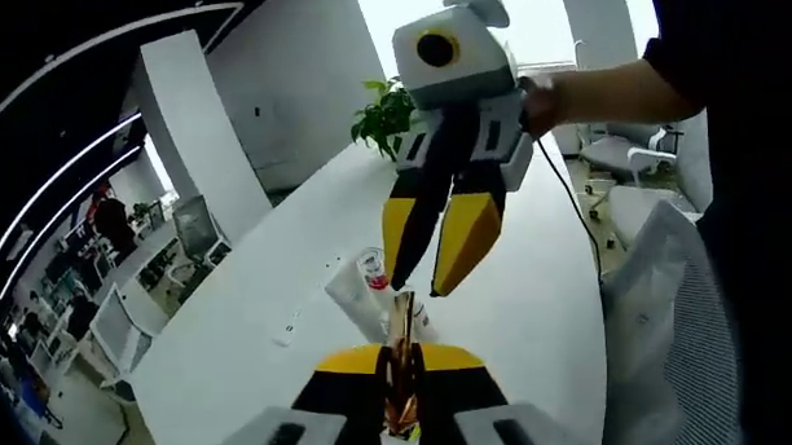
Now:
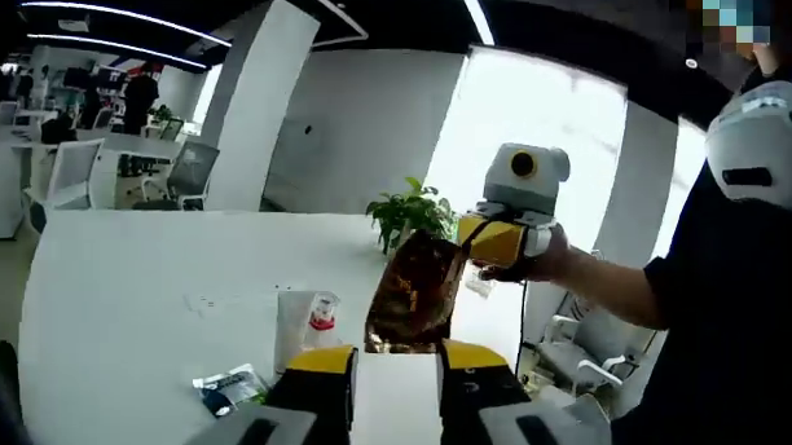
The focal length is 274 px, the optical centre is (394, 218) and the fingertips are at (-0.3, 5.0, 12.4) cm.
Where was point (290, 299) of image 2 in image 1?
[337, 284]
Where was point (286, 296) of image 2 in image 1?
[333, 285]
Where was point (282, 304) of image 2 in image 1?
[334, 294]
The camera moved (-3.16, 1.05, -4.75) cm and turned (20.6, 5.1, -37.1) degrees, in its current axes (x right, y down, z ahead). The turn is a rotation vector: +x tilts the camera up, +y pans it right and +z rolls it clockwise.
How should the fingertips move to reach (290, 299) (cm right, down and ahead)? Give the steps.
In image 1: (337, 284)
Lens distortion: too large to triangulate
Estimated depth ≈ 33.0 cm
Right of the camera ≈ -13.6 cm
Down from the camera ≈ 10.6 cm
Offset = (right, down, depth) - fingertips = (-13.6, 10.6, 33.0) - (-0.3, 5.0, 12.4) = (-13.3, 5.6, 20.6) cm
Would the fingertips close on that exact spot? no
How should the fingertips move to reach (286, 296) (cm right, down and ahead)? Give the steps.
In image 1: (333, 285)
Lens distortion: too large to triangulate
Estimated depth ≈ 32.6 cm
Right of the camera ≈ -14.0 cm
Down from the camera ≈ 10.2 cm
Offset = (right, down, depth) - fingertips = (-14.0, 10.2, 32.6) - (-0.3, 5.0, 12.4) = (-13.7, 5.2, 20.2) cm
Would the fingertips close on that exact spot? no
